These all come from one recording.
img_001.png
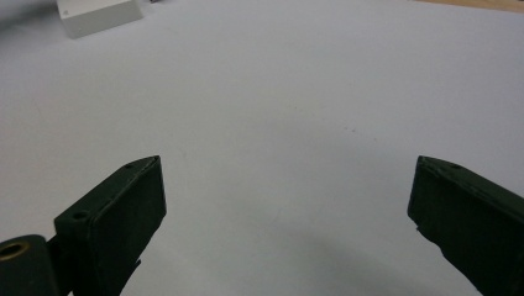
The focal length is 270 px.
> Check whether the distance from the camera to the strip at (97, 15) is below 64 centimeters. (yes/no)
yes
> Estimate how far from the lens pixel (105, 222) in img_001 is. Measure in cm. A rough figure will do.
I'd say 6 centimeters.
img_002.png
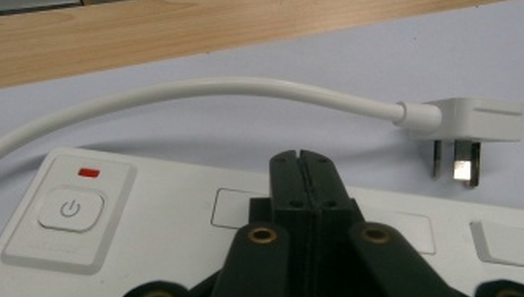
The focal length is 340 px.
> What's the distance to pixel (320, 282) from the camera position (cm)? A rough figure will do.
About 8 centimeters from the camera.
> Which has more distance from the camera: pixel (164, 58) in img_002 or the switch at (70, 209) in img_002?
It's pixel (164, 58) in img_002.
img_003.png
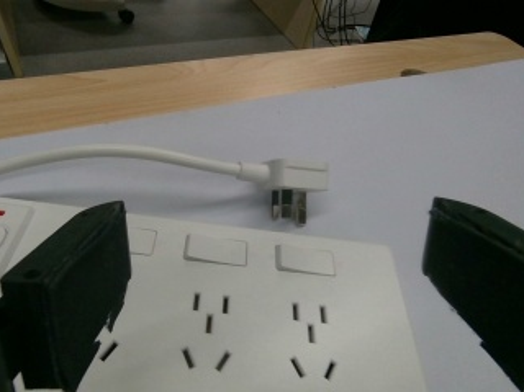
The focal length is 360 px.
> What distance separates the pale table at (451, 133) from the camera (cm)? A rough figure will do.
Roughly 32 centimeters from the viewpoint.
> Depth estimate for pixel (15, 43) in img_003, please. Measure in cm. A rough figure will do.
Estimated at 125 centimeters.
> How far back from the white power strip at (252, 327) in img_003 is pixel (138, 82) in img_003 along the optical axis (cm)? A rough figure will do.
My estimate is 17 centimeters.
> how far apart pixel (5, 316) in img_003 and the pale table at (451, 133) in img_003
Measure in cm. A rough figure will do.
Best guess: 35 centimeters.
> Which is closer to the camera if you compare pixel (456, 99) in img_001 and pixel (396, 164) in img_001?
Looks like pixel (396, 164) in img_001.
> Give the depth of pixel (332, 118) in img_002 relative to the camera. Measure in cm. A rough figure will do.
Close to 18 centimeters.
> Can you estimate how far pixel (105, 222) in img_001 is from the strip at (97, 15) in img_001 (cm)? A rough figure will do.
Roughly 34 centimeters.
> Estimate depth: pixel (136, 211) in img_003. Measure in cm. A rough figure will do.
Its depth is about 21 centimeters.
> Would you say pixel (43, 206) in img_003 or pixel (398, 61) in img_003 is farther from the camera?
My answer is pixel (398, 61) in img_003.
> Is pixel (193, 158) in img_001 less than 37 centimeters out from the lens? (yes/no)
yes
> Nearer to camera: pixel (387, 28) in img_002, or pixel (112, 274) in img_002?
Pixel (112, 274) in img_002 sits closer.
